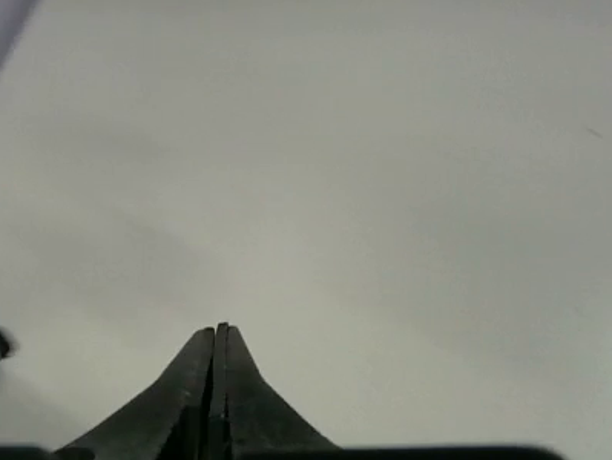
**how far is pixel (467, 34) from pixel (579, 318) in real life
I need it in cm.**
around 20.7 cm

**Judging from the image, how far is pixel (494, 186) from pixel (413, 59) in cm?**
around 11.9 cm

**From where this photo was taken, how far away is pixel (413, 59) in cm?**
around 44.2 cm

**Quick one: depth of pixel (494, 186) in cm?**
around 38.0 cm

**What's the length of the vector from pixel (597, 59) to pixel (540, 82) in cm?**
around 3.2 cm

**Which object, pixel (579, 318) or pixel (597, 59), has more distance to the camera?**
pixel (597, 59)

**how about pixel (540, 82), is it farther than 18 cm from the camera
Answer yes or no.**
yes

